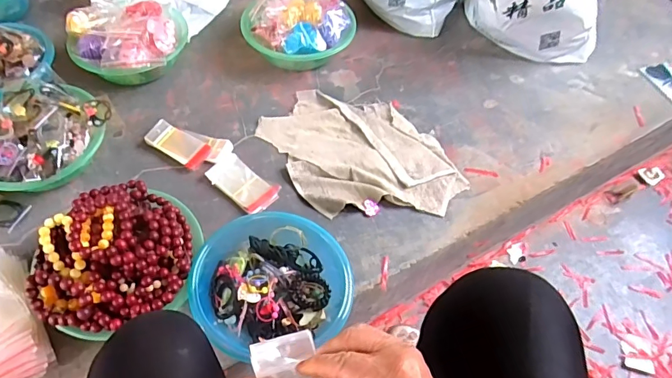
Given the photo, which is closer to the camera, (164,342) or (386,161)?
(164,342)

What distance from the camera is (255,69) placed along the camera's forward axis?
0.990 m

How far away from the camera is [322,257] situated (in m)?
0.681

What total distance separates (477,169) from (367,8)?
0.535m

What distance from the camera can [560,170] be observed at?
0.895 metres

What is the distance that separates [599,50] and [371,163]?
670mm

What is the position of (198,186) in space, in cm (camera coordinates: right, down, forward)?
(-24.7, -0.4, 77.4)

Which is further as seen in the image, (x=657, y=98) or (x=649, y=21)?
(x=649, y=21)

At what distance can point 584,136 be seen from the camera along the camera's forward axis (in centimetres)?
96.1

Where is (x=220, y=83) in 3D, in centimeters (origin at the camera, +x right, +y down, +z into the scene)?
(-25.0, -22.2, 94.8)

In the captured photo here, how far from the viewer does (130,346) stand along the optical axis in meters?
0.425

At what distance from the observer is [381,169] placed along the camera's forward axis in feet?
2.754

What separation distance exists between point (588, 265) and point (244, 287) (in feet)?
2.508

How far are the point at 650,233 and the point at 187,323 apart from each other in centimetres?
106.1

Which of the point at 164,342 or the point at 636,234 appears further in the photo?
the point at 636,234

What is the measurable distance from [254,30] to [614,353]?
0.957m

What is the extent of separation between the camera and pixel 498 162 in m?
0.896

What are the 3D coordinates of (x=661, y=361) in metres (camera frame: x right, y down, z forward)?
(0.605, 0.327, 0.886)

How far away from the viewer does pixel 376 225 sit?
78.2cm

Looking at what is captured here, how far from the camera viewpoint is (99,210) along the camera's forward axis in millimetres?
566

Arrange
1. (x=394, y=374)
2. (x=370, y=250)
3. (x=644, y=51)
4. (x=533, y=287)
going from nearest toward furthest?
(x=394, y=374) → (x=533, y=287) → (x=370, y=250) → (x=644, y=51)

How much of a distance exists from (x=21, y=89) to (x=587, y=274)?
1157 mm

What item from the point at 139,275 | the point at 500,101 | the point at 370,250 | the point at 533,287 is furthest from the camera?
the point at 500,101
